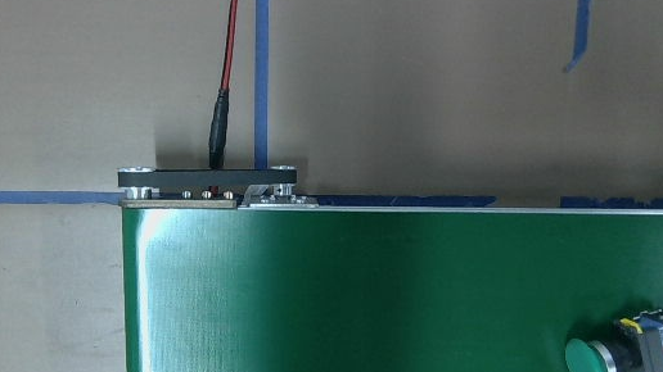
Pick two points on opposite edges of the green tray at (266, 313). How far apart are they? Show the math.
True size ≈ 34.7 cm
Edge pixels: (125, 312), (625, 315)
Size in the image = √((625 − 125)² + (315 − 312)²) = 500 px
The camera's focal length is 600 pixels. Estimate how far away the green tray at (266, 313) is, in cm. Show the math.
Depth = focal length × true size ÷ size in the image = 600 × 34.7 ÷ 500 = 41.6 cm
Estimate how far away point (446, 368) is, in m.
0.42
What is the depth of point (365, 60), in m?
0.46
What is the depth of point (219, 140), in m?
0.46
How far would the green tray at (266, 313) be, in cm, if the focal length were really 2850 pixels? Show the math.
Depth = focal length × true size ÷ size in the image = 2850 × 34.7 ÷ 500 = 197.8 cm
